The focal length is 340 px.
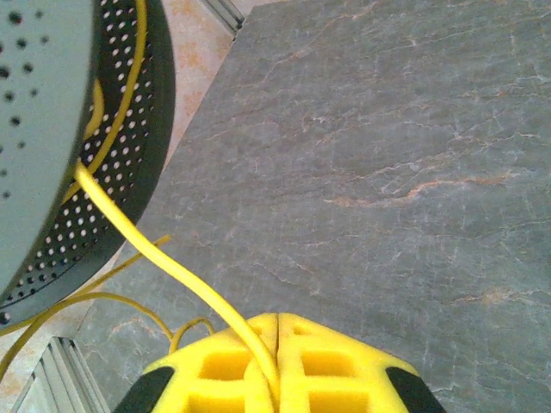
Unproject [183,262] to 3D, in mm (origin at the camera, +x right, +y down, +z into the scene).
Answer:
(-139, 86, 490)

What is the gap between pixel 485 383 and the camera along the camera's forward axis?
0.242m

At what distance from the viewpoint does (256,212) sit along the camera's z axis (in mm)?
442

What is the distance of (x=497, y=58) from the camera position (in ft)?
1.070

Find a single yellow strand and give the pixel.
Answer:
[173, 268]

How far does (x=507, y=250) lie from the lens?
0.865ft

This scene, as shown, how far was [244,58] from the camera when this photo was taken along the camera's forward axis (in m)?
0.600

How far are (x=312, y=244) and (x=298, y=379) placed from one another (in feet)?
1.034

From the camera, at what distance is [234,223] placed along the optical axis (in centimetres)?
45.9

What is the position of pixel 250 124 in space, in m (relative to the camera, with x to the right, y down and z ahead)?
(-0.043, -0.122, 0.516)

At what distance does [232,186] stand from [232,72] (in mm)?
241

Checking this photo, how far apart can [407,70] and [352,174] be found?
137mm

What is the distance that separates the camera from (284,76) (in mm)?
513

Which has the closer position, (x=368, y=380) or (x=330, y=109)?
(x=368, y=380)

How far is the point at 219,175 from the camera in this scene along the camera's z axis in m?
0.515

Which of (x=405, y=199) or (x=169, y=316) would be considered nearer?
(x=405, y=199)

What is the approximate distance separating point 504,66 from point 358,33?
199mm

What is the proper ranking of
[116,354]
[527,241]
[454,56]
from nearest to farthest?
1. [527,241]
2. [454,56]
3. [116,354]
